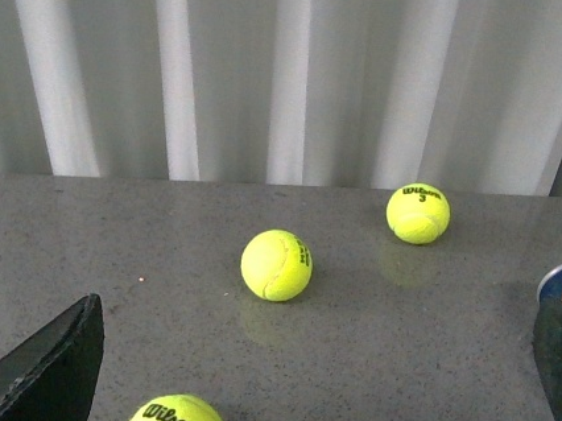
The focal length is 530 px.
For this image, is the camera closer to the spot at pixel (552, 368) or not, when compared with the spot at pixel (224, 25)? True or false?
True.

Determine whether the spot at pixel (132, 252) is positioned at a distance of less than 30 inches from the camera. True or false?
True.

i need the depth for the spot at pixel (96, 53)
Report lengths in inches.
Roughly 24.5 inches.

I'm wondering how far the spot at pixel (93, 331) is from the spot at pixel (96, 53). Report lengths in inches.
Roughly 23.5 inches.

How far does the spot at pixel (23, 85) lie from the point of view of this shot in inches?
Roughly 25.7 inches.

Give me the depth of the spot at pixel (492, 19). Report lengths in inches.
Roughly 24.1 inches.

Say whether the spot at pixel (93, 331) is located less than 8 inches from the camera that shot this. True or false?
True.

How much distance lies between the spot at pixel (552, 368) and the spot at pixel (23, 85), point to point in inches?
Roughly 27.4 inches.

